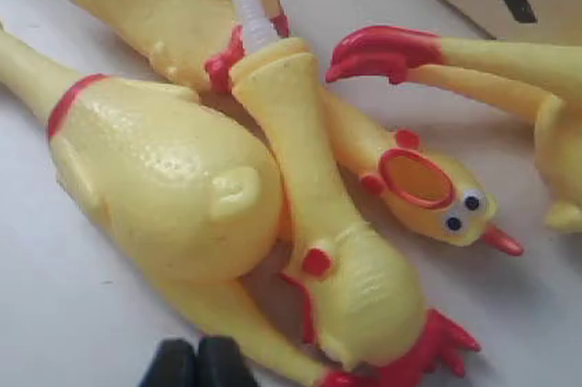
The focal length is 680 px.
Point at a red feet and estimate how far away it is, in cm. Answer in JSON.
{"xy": [374, 50], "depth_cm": 29.5}
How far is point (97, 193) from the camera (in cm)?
31.4
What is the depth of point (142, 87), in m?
0.34
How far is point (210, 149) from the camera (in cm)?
29.0
